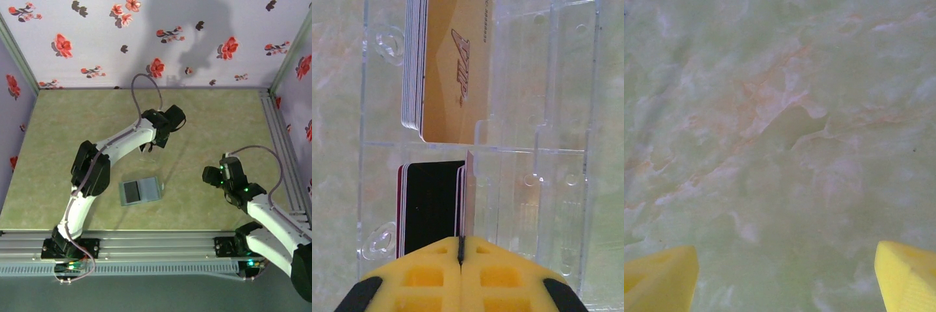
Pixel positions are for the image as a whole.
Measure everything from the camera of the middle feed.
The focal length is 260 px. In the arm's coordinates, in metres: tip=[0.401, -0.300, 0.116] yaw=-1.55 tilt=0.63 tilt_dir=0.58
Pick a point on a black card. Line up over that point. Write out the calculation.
Black card: at (430, 201)
Going straight down, the gripper lands at: (510, 199)
Gap right in the image ≈ -0.021 m
Gap up in the image ≈ 0.008 m
Image right, in the arm's axes = (cos(yaw), sin(yaw)) = (cos(-1.55), sin(-1.55)) = (0.021, -1.000)
Image up, in the arm's axes = (-sin(yaw), cos(yaw)) = (1.000, 0.021)
Move = gap right × image right + gap up × image up = -0.021 × (0.021, -1.000) + 0.008 × (1.000, 0.021) = (0.008, 0.021) m
Goal = tip + move = (0.401, -0.300) + (0.008, 0.021) = (0.409, -0.279) m
Length of the move = √(0.008² + 0.021²) = 0.022 m
Lined up already (within 0.02 m)? 0.022 ≥ 0.02, so no
